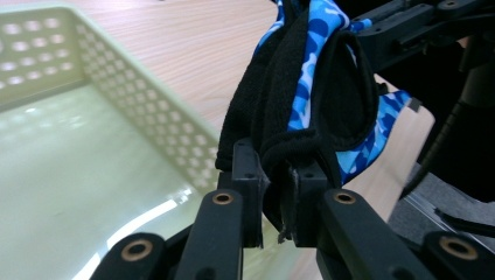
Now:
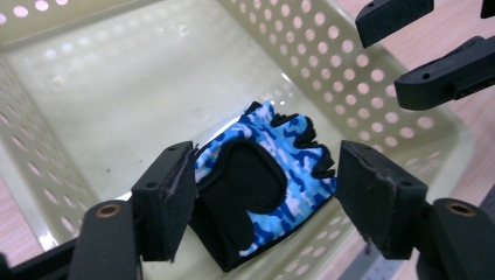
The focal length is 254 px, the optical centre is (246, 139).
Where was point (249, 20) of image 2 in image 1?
[129, 114]
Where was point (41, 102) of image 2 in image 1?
out of view
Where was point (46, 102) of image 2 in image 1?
out of view
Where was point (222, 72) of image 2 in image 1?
[96, 167]
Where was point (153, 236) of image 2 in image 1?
on the gripper
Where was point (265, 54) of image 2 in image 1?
[148, 143]
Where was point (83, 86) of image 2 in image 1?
out of view
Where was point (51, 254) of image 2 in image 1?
on the gripper
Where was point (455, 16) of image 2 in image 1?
hidden
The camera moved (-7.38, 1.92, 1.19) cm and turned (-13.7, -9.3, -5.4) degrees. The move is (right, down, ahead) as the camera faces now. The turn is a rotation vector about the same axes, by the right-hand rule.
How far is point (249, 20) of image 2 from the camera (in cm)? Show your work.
Same point in image 1: (129, 114)
Lens distortion: small
Without the rotation = (129, 114) rotated by (13.7, 9.3, 5.4) degrees = (177, 44)
Shift in x = 177 - 249 = -72 px
Pixels from centre = 177 - 246 = -69 px
Depth = (focal length * move right - pixels from centre * move ahead) / shift = (254 * (-7.38) - (-69) * 1.19) / (-72) = (-1874.52 - (-82.11)) / (-72) = -1792.41 / (-72) = 24.9 cm
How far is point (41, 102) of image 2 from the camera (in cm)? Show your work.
Same point in image 1: out of view, so can't triangulate
Depth: about 18.7 cm
